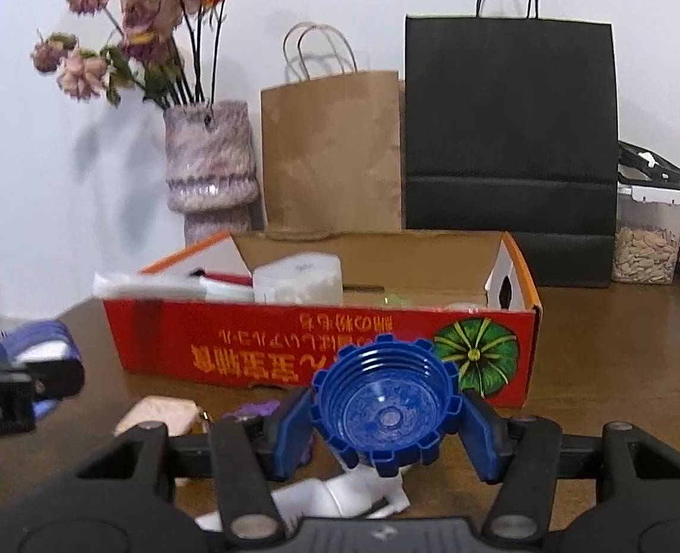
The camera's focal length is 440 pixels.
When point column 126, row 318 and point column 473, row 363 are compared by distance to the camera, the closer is point column 473, row 363.
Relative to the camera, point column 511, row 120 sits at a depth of 18 inches.
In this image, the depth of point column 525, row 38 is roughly 17 inches.
